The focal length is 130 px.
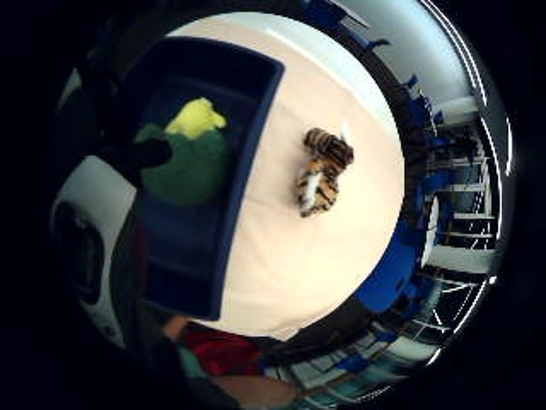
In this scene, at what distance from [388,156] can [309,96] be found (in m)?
0.368

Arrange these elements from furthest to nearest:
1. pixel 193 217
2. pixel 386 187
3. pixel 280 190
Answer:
pixel 386 187
pixel 280 190
pixel 193 217

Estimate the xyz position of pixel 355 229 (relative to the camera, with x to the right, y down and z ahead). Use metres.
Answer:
(0.233, 0.096, 0.338)

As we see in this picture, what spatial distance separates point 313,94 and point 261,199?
269mm

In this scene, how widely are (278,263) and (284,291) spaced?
0.089 meters

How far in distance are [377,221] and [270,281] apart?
16.02 inches

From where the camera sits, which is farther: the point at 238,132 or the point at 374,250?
the point at 374,250

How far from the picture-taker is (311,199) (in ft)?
0.660

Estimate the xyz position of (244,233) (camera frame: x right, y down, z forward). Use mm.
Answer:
(-60, 67, 233)

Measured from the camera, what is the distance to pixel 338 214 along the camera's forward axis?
308 mm

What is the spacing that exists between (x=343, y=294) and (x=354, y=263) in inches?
4.99

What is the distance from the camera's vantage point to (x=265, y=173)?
0.772 feet

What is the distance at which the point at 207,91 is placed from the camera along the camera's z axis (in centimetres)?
16.4

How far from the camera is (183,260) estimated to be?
173 mm

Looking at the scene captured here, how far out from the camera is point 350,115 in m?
0.289

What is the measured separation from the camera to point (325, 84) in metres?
0.251

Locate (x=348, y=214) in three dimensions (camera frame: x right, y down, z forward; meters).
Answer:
(0.196, 0.047, 0.321)

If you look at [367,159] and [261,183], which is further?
[367,159]

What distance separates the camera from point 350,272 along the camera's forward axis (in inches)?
13.70

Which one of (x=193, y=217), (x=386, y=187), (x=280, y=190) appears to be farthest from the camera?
(x=386, y=187)

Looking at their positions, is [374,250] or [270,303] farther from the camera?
[374,250]

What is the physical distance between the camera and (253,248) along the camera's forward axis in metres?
0.240

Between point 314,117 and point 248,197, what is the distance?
0.228 meters
